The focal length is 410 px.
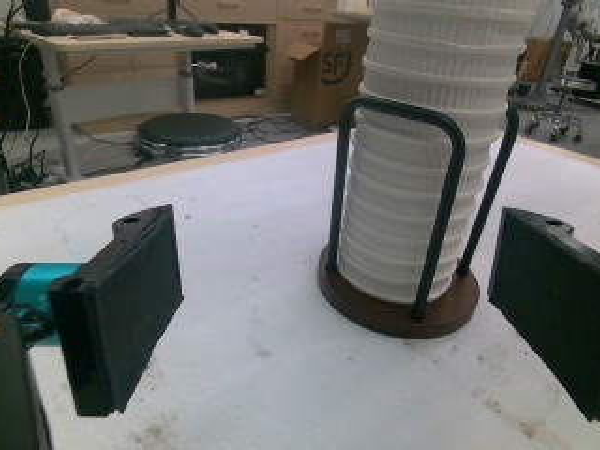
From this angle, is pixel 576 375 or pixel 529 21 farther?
pixel 529 21

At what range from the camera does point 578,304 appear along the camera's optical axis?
0.245ft

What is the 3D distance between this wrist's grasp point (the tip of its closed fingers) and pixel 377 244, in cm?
12.6

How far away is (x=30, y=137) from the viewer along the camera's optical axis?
7.067ft

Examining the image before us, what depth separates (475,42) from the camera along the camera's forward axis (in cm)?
17.7

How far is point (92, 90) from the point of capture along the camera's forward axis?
1680 mm

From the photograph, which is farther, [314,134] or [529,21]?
[314,134]

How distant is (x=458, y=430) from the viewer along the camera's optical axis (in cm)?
19.0

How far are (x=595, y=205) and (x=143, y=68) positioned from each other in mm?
2125

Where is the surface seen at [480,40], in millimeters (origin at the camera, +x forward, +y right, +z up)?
(177, 79, 81)

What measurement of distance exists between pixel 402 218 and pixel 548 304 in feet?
0.457

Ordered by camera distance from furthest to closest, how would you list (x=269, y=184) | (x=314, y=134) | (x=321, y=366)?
(x=314, y=134), (x=269, y=184), (x=321, y=366)

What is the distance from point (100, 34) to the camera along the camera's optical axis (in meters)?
1.303

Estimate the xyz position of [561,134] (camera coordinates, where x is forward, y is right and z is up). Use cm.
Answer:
(306.4, 197.9, 68.9)

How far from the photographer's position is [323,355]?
22.4 centimetres

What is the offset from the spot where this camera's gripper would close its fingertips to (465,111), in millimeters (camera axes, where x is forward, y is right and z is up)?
(77, 69, 61)

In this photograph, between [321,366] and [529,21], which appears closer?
[529,21]

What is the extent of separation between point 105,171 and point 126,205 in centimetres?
174.6

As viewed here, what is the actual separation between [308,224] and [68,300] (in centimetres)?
28.9

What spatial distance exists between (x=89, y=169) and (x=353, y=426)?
2037 mm

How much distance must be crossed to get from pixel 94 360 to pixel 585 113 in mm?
4702

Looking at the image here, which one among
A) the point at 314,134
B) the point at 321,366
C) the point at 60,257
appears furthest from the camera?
the point at 314,134

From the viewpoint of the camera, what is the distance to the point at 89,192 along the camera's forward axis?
372mm

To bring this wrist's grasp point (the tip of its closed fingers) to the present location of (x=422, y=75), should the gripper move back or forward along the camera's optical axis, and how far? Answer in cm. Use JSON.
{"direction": "forward", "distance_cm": 7.3}

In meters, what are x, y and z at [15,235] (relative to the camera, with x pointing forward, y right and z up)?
(0.304, -0.214, -0.008)

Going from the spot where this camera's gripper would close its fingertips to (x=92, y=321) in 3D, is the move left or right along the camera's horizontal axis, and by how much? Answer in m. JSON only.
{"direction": "left", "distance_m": 0.042}

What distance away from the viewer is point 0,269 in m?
0.268
